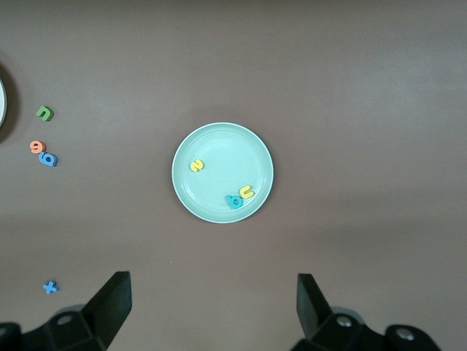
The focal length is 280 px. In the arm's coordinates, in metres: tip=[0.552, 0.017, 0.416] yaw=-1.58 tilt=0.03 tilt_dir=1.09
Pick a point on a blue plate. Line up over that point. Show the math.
Blue plate: pixel (234, 156)
Going straight down, the gripper lands at: (233, 185)
Error right in the picture: about 0.002 m
Error up in the picture: about 0.057 m
Picture right, in the arm's axes = (cos(yaw), sin(yaw)) = (cos(-1.58), sin(-1.58)) = (-0.009, -1.000)
Picture up, in the arm's axes = (-sin(yaw), cos(yaw)) = (1.000, -0.009)
Move = error right * picture right + error up * picture up = 0.002 * (-0.009, -1.000) + 0.057 * (1.000, -0.009) = (0.057, -0.003) m
Target = tip + move = (0.552, 0.017) + (0.057, -0.003) = (0.609, 0.014) m
Distance to move = sqrt(0.057^2 + (-0.003)^2) = 0.057 m
Lined up already (within 0.02 m)? 0.057 >= 0.02, so no
